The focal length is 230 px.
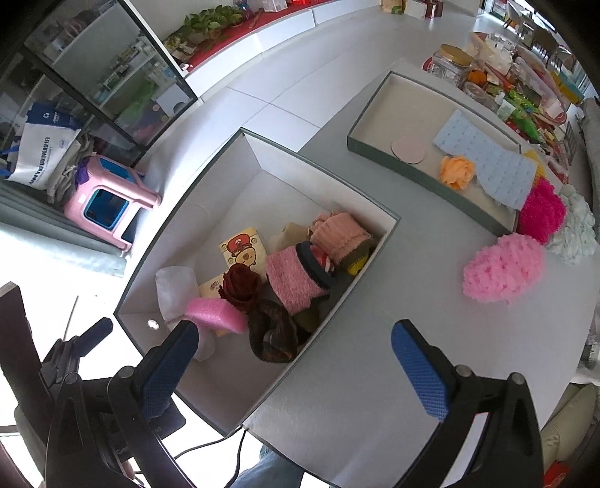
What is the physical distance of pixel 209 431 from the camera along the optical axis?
82.7cm

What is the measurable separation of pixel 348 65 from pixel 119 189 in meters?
1.42

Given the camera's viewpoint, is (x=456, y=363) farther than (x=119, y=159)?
No

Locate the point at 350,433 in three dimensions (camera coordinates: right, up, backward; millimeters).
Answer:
(74, -240, -244)

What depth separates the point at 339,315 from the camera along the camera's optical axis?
278 mm

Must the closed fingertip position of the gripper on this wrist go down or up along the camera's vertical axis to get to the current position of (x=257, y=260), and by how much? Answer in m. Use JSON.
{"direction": "up", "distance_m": 0.033}

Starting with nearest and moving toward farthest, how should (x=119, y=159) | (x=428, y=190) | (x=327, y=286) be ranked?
(x=327, y=286)
(x=428, y=190)
(x=119, y=159)

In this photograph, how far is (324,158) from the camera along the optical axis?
0.32 m

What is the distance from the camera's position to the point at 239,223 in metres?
0.33

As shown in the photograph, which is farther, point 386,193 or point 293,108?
point 293,108

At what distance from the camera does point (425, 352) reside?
0.08m

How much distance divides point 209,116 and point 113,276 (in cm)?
103.1

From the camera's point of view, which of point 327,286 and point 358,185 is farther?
point 358,185

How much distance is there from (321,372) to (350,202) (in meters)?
0.21

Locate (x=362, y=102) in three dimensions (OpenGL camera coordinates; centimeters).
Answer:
(11.5, 26.9, -32.4)

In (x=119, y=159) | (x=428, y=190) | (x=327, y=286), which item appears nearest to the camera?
(x=327, y=286)

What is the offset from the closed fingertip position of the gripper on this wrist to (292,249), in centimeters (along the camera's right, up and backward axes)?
(-0.5, 4.6, -11.5)

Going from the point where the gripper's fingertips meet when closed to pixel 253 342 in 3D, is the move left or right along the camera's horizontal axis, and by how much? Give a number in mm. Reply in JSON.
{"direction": "left", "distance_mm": 45}

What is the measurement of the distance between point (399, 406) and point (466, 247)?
0.781 ft

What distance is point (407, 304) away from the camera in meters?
0.27

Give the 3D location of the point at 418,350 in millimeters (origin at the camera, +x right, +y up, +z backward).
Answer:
(53, -40, -83)

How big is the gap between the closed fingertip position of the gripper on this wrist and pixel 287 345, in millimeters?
101

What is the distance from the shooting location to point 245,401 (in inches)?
10.69

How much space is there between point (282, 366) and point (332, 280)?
0.14m

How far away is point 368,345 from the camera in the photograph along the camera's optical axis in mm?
266

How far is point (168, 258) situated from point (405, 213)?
1.081 ft

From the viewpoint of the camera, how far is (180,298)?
0.26 metres
